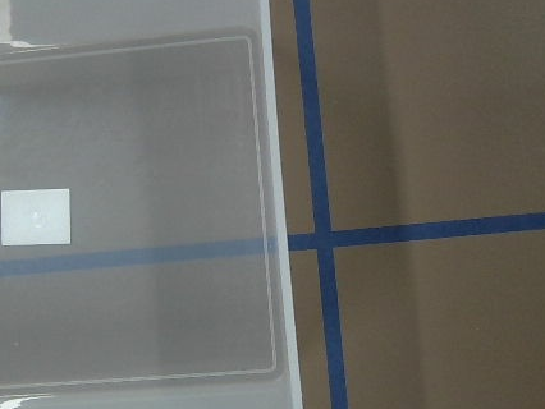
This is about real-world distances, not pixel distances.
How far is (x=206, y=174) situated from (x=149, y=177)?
0.036 meters

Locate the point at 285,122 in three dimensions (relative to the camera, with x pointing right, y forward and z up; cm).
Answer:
(0.8, 37.1, 5.1)

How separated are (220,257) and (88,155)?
0.106 metres

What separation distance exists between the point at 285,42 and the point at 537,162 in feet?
0.554

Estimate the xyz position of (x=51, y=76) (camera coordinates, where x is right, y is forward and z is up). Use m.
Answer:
(-0.141, 0.379, 0.082)

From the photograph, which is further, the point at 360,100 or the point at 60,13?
the point at 360,100

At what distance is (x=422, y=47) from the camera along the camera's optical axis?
36.9 centimetres

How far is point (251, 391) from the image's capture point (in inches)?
13.83

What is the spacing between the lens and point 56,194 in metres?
0.373

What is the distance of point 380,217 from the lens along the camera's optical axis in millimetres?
363

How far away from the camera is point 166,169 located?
1.217 ft

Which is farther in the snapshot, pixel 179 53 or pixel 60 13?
pixel 179 53

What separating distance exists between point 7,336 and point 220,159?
6.88 inches

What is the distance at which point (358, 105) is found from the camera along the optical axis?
14.52 inches

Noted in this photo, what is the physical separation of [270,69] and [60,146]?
6.64 inches

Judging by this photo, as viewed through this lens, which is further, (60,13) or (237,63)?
(237,63)

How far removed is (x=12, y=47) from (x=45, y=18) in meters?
0.048

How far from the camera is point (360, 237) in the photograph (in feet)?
1.190

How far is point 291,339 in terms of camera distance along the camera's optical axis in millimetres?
265

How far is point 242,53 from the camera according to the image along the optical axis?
374 mm

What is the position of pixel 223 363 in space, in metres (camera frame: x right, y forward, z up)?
(-0.030, 0.361, -0.097)
